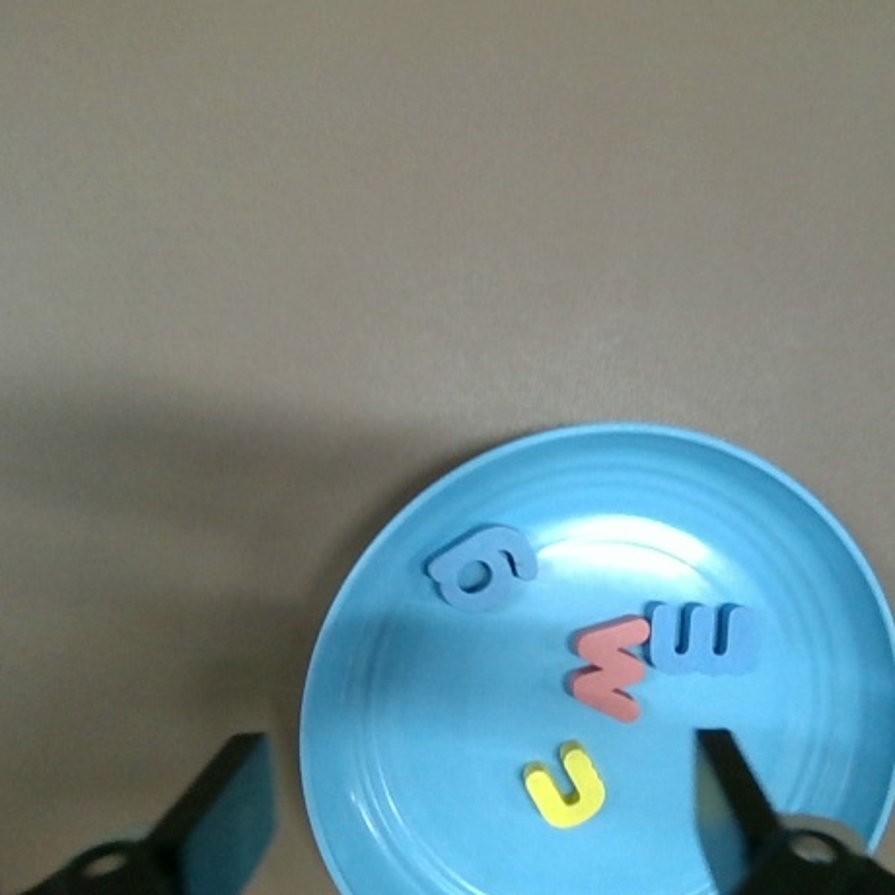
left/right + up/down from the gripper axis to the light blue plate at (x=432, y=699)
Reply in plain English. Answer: Shift 2.2cm left and 2.7cm down.
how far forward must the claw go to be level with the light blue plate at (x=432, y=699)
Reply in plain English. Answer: About 8.5cm along the axis.
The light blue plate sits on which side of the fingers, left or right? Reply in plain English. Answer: Confirmed: left.
